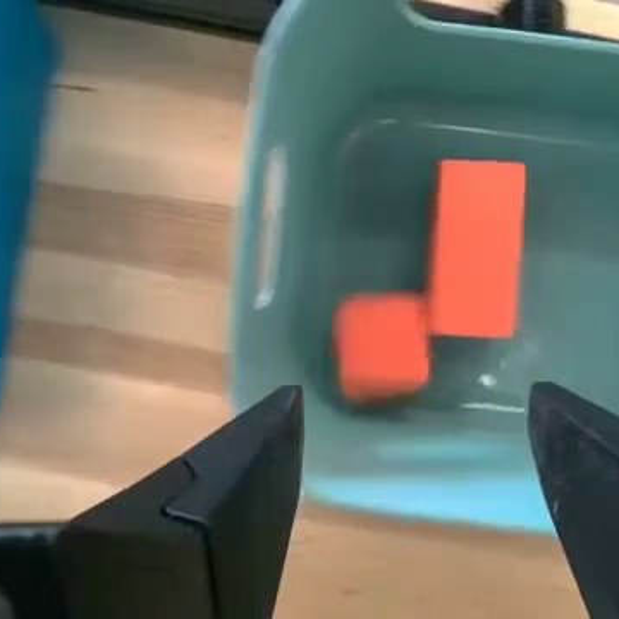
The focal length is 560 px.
[request] From the camera's view, which side of the orange cube near (380,344) should you push, left or right, to slide it away from the orange bar?
[reply] right
[request] Is the orange bar lost if only the right half of the frame is kept?
[reply] no
